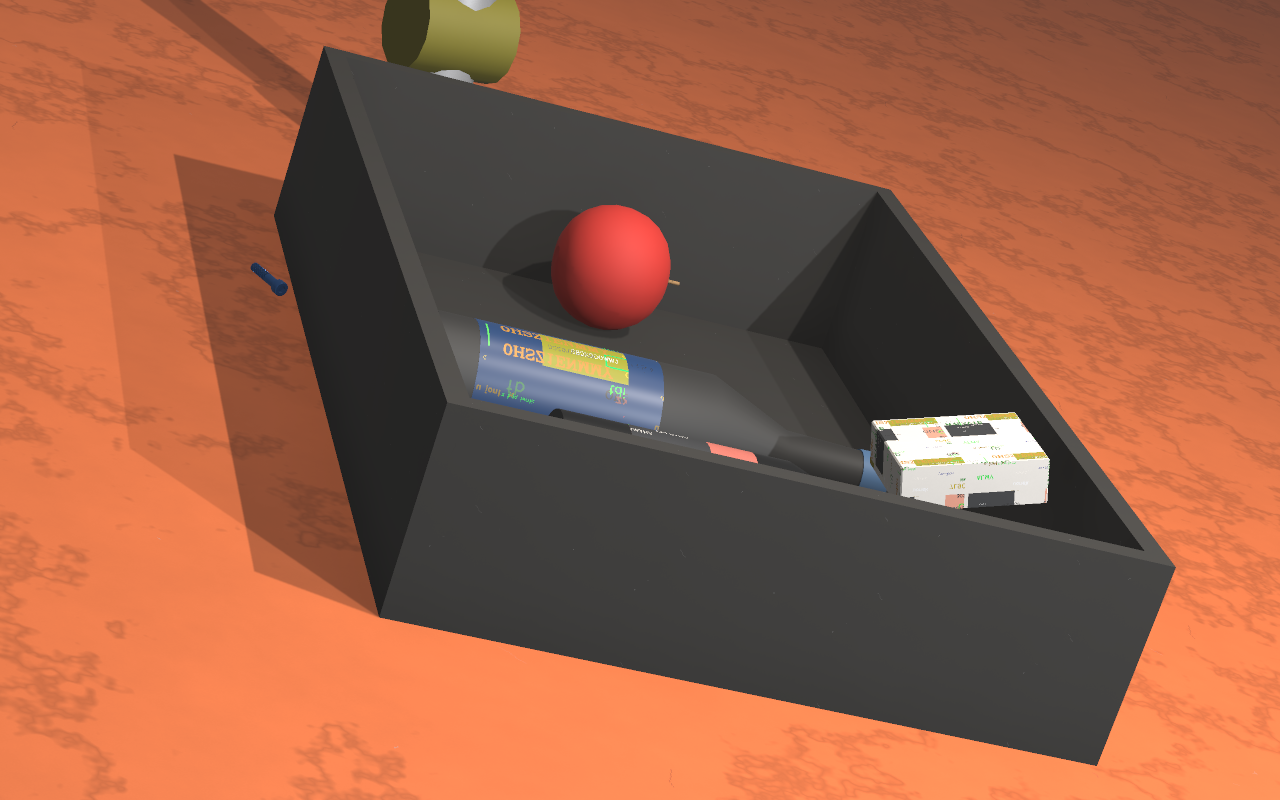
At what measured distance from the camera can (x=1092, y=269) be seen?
2.818m

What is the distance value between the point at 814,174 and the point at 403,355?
58.0 cm

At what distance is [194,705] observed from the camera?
1.588m

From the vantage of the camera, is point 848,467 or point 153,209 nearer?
point 848,467

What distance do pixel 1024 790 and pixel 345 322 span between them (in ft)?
1.575

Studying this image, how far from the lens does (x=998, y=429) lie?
193.8 centimetres

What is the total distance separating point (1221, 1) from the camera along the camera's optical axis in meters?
4.185

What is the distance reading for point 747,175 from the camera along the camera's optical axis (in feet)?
7.619

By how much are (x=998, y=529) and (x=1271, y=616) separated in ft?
1.435

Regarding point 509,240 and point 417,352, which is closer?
point 417,352

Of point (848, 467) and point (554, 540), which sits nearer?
point (554, 540)

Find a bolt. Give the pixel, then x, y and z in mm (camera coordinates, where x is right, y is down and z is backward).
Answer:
[270,280], at (-228, -74, -2146)

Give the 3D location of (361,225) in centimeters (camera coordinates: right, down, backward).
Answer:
(-16.0, -10.0, -200.2)

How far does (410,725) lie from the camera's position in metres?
1.639

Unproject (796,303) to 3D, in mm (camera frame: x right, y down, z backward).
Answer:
(106, -66, -2365)

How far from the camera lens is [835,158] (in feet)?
9.490

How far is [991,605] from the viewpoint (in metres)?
1.805

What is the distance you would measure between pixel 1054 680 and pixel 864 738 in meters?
0.112
